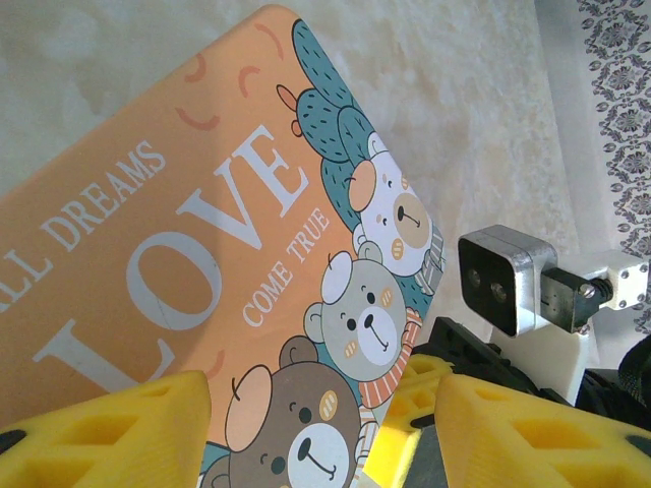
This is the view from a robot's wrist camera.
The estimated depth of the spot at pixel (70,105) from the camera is 15.2 cm.
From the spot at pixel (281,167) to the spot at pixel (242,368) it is 6.2 cm.
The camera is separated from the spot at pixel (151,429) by 6.5 cm.
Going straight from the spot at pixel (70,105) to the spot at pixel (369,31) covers 21.3 cm.
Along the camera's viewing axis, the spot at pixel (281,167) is 12.7 cm out.
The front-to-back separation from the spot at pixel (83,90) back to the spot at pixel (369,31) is 13.0 cm.
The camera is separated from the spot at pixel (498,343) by 20.8 cm.
